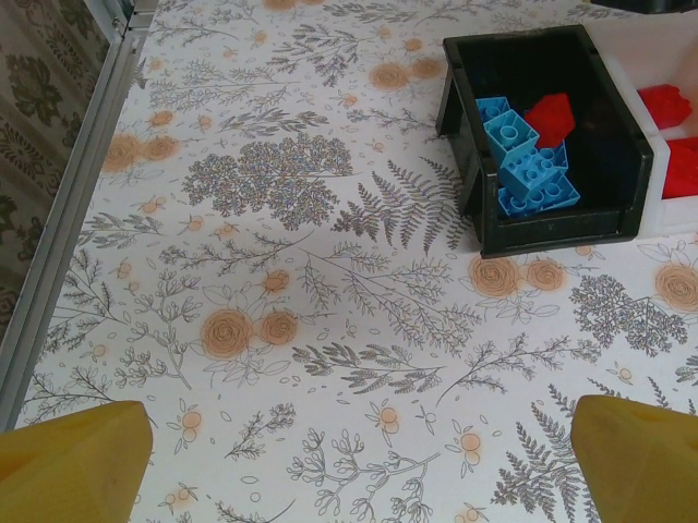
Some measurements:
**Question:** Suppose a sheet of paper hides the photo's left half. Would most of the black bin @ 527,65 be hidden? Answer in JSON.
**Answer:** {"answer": "no"}

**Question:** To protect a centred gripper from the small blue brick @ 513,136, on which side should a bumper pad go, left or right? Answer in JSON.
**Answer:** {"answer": "right"}

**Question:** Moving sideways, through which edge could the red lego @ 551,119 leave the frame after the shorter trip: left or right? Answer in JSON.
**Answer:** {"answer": "right"}

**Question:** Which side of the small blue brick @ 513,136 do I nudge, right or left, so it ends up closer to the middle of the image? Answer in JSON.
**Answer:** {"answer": "right"}

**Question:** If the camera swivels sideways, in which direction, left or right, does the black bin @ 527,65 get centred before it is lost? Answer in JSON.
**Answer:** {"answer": "right"}

